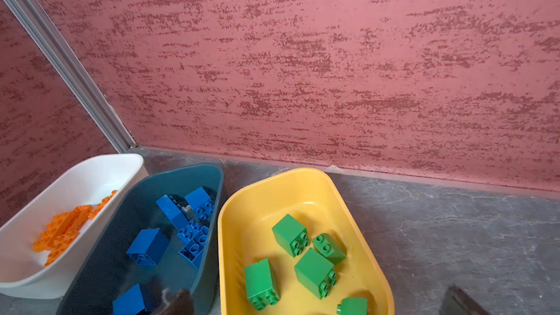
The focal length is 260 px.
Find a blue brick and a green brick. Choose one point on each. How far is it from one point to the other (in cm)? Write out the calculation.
Blue brick: pixel (148, 247), depth ≈ 36.6 cm
Green brick: pixel (261, 284), depth ≈ 30.1 cm
Offset in the image plane ≈ 17.7 cm
Depth offset = 36.6 - 30.1 = 6.5 cm
Straight-line distance = √(offset in the image plane² + depth offset²) = √(17.7² + 6.5²) = 18.9 cm
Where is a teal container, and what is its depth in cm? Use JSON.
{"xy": [110, 273], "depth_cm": 34.8}
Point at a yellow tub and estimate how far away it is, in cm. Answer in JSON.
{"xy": [301, 192], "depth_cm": 40.8}
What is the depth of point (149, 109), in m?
0.583
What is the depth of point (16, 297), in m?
0.379
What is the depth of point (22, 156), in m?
0.508
